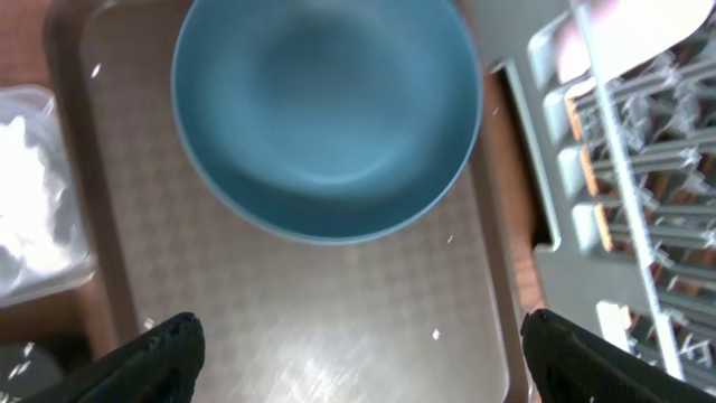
Where does the napkin near (27,202) sit laterally compared with the fingertips?
Left: 209 mm
Estimate depth: the napkin near (27,202).
Roughly 226 mm
